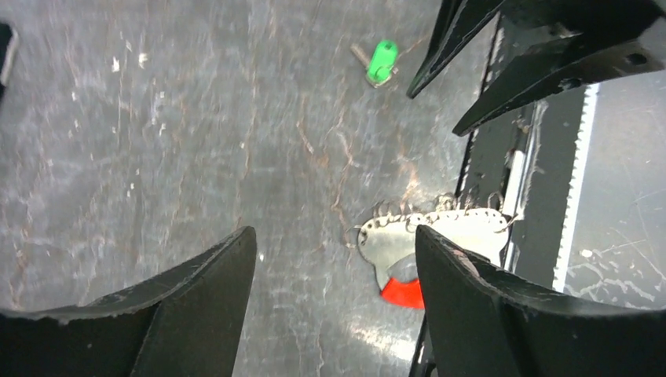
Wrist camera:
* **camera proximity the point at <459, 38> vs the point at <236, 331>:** the point at <236, 331>
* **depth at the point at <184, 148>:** 31 cm
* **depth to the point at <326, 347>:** 30 cm
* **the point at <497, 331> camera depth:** 7 cm
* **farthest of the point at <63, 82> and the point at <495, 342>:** the point at <63, 82>
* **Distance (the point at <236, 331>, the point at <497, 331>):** 9 cm
